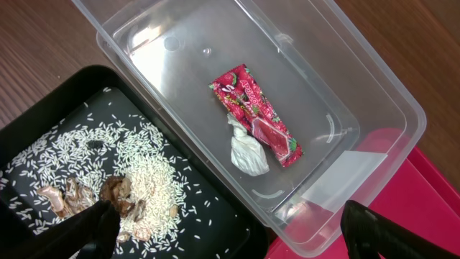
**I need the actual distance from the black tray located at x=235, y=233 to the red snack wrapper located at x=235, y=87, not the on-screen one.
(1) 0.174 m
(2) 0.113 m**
1

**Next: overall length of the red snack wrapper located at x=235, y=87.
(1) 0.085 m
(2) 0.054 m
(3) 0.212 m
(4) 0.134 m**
4

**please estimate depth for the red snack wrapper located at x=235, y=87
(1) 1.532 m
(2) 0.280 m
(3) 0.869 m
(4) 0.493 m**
2

